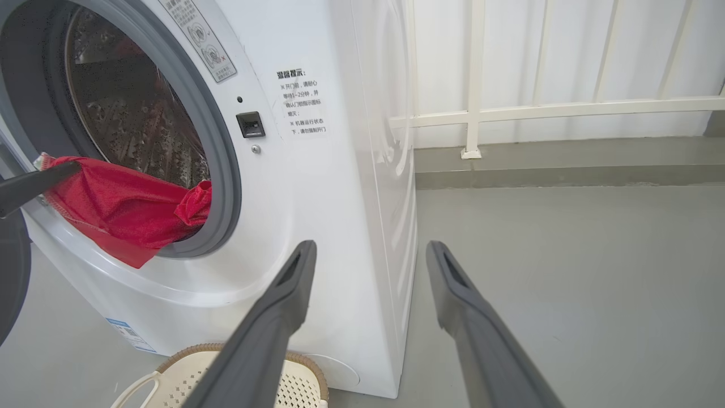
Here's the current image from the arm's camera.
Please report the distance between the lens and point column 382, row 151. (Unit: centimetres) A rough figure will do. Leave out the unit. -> 31
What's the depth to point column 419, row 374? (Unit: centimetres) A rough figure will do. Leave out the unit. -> 50
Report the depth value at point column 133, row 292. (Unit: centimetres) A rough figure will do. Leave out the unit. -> 44
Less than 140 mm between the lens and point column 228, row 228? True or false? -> false
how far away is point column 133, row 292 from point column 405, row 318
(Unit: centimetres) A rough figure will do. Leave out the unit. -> 47
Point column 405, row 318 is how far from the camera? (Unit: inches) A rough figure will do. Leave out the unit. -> 21
